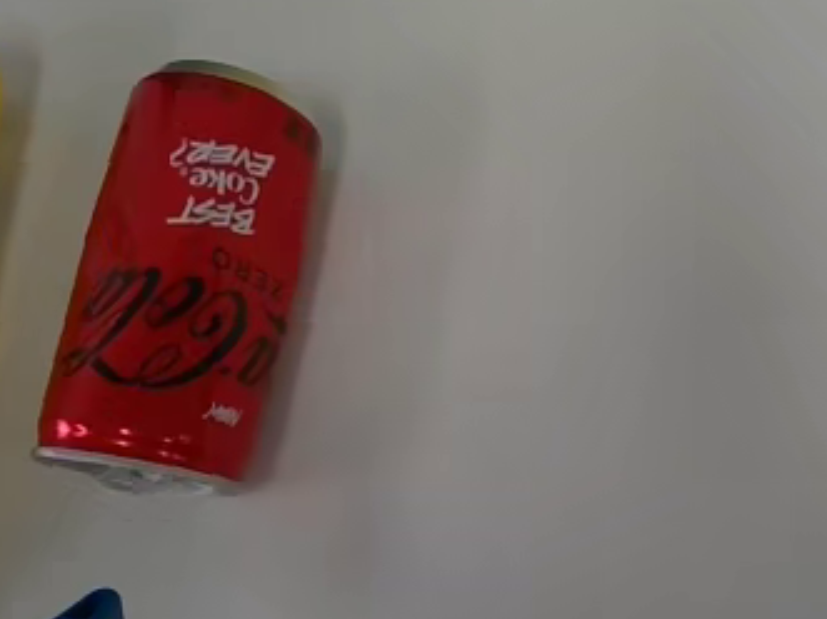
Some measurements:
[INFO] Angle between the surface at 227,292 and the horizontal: 65°
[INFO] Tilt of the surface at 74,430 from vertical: 87°
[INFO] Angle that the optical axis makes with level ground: 63°
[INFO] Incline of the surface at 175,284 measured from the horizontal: 29°
